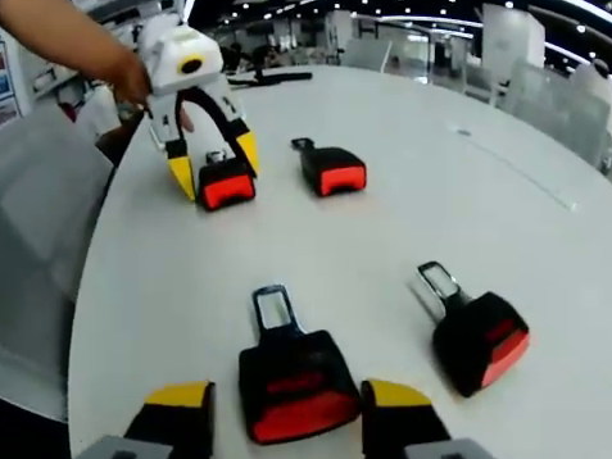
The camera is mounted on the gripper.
Question: I need to know which is nearer the camera, the surface at (167,173) or the surface at (399,322). Tell me briefly.
Answer: Closer: the surface at (399,322)

Question: How far does the surface at (399,322) sit from the surface at (221,431) (millimetres)? Tell me briefly.
Answer: ~116 millimeters

Question: Out of the surface at (458,212) and the surface at (123,113), which one is the farther away? Answer in a sentence.
Answer: The surface at (123,113) is further away.

